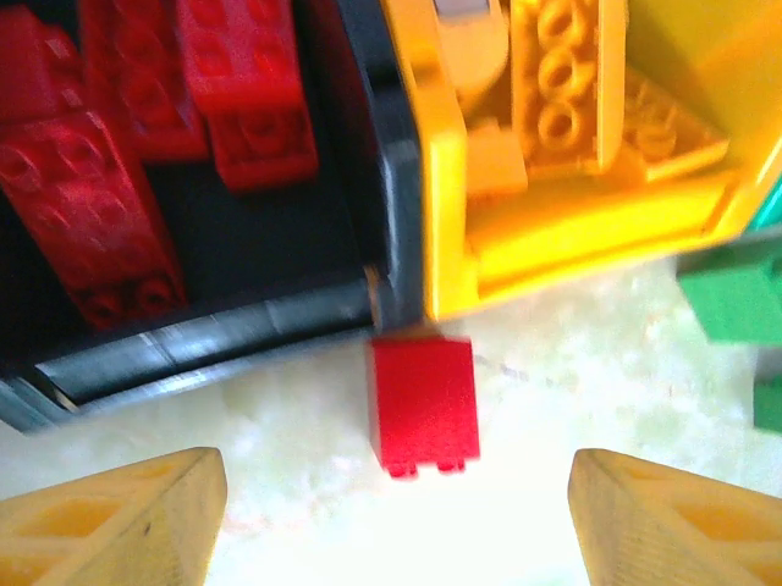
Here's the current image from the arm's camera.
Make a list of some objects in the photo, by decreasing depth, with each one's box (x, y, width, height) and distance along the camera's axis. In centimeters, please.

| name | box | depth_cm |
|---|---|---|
| green toy brick | [754, 377, 28, 56] | 19.6 |
| green toy brick | [678, 238, 104, 107] | 17.7 |
| black plastic bin | [0, 0, 423, 431] | 17.7 |
| orange toy brick | [612, 68, 116, 114] | 16.3 |
| orange toy brick | [435, 0, 75, 111] | 15.7 |
| red toy brick | [208, 109, 111, 83] | 15.7 |
| orange toy brick | [466, 122, 62, 82] | 15.5 |
| orange toy brick | [511, 0, 115, 178] | 15.3 |
| yellow plastic bin | [381, 0, 401, 320] | 15.2 |
| red toy brick | [78, 0, 131, 162] | 15.2 |
| red toy brick | [368, 337, 111, 142] | 15.0 |
| red toy brick | [0, 6, 84, 117] | 13.9 |
| red toy brick | [177, 0, 127, 114] | 13.7 |
| red toy brick | [0, 111, 185, 217] | 13.3 |

